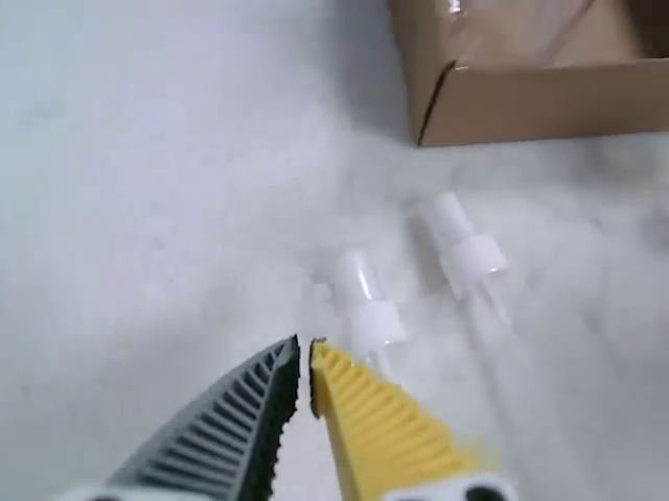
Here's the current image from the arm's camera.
Prompt: Give the 3D distance separating the box at (544, 102) and the surface at (50, 383).
Response: ~0.229 m.

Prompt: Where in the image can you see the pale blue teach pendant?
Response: Pale blue teach pendant not visible.

